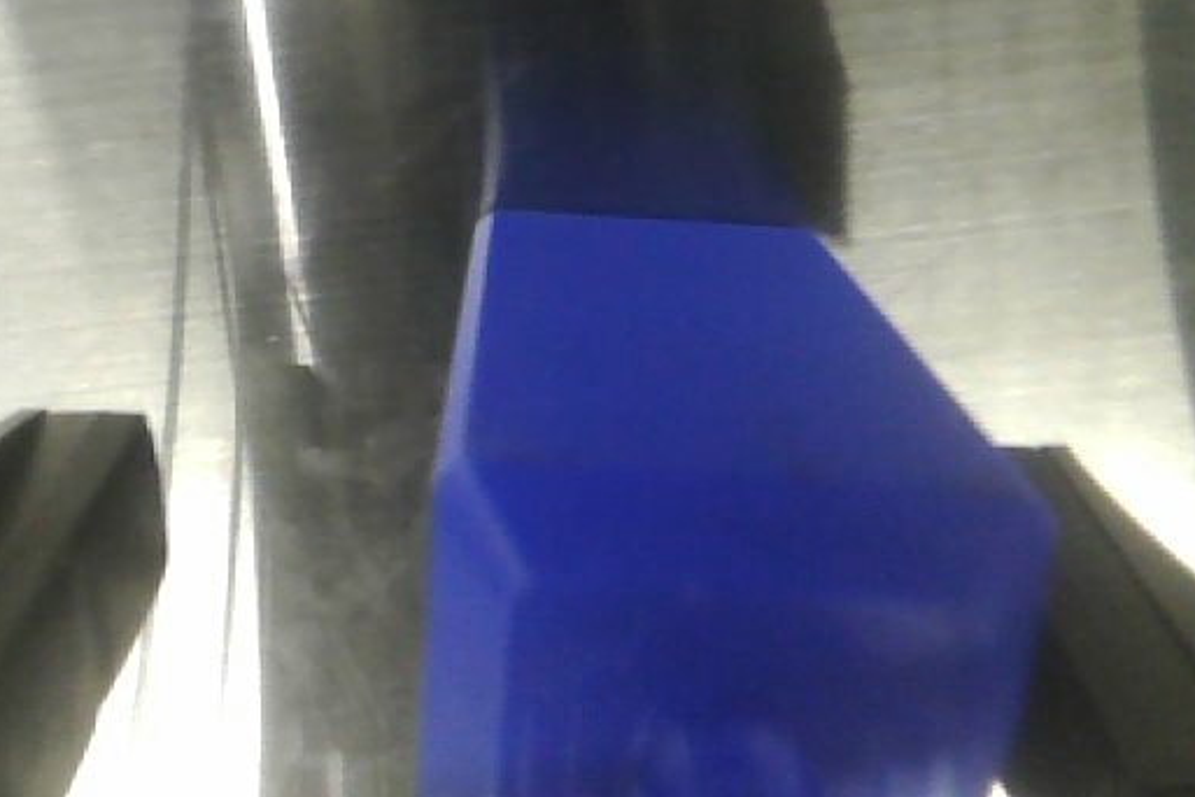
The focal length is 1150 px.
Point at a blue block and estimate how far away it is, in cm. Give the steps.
Location: (739, 567)
Edges: (435, 538), (1044, 572)
Apparent size = √((1044 − 435)² + (572 − 538)²) = 610 px
Real size ≈ 4.2 cm
Distance = focal length × real size / apparent size = 1150 × 4.2 / 610 = 7.9 cm
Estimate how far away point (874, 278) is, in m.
0.153
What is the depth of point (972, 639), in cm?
8.1
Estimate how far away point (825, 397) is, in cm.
9.7
